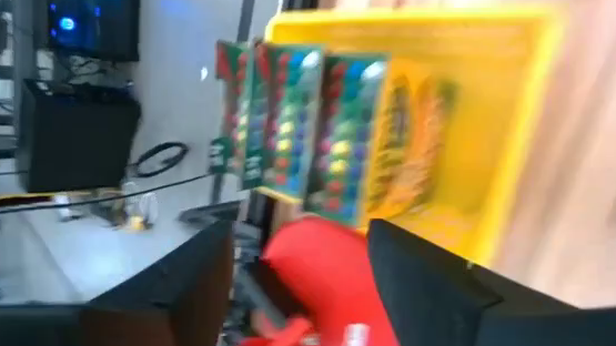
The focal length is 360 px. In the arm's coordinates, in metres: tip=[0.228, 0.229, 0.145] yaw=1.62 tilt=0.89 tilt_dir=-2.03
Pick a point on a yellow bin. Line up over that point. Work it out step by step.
Yellow bin: pixel (485, 48)
Going straight down, the gripper lands at: (470, 214)
Gap right in the image ≈ 0.013 m
Gap up in the image ≈ 0.090 m
Image right, in the arm's axes = (cos(yaw), sin(yaw)) = (cos(1.62), sin(1.62)) = (-0.049, 0.999)
Image up, in the arm's axes = (-sin(yaw), cos(yaw)) = (-0.999, -0.049)
Move = gap right × image right + gap up × image up = 0.013 × (-0.049, 0.999) + 0.090 × (-0.999, -0.049) = (-0.091, 0.009) m
New position = tip + move = (0.228, 0.229) + (-0.091, 0.009) = (0.137, 0.238) m
Length of the move = √((-0.091)² + 0.009²) = 0.091 m
Lined up already (within 0.02 m)? 0.091 ≥ 0.02, so no
